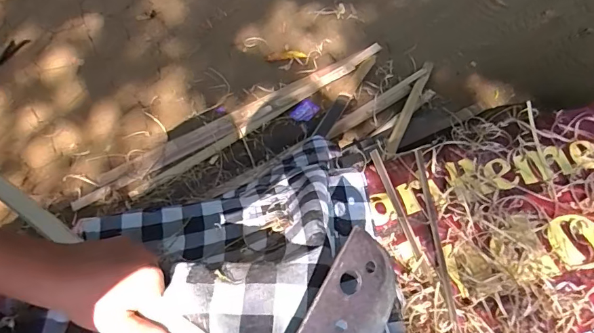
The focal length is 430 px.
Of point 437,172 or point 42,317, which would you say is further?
point 437,172

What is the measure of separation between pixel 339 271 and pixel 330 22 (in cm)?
123.7

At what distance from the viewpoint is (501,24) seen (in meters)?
1.40

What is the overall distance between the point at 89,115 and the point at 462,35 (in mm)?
1198

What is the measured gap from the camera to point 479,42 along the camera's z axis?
1.38m

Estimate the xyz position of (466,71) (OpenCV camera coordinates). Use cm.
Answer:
(52.7, -29.6, 134.5)

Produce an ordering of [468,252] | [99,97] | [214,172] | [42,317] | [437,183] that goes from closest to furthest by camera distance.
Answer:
[42,317]
[468,252]
[437,183]
[214,172]
[99,97]

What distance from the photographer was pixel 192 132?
4.134ft

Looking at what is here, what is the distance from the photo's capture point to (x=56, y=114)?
53.72 inches

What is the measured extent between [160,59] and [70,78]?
0.979 feet

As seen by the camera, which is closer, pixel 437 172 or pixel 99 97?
pixel 437 172

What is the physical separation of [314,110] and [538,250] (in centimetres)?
79.9

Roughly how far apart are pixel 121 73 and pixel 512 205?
1243mm

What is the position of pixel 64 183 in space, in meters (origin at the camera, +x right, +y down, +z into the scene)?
(-0.641, 0.048, 1.192)

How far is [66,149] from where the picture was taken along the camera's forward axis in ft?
4.20

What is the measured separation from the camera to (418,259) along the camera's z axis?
2.010 ft

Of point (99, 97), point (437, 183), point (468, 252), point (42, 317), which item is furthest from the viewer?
point (99, 97)

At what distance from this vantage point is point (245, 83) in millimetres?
1346

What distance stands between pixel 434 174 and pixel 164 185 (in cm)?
75.0

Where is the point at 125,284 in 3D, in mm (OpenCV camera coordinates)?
(-154, 107, 391)

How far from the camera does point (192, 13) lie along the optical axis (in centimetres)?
151.8

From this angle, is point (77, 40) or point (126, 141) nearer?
point (126, 141)

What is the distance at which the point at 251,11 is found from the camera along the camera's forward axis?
60.37 inches
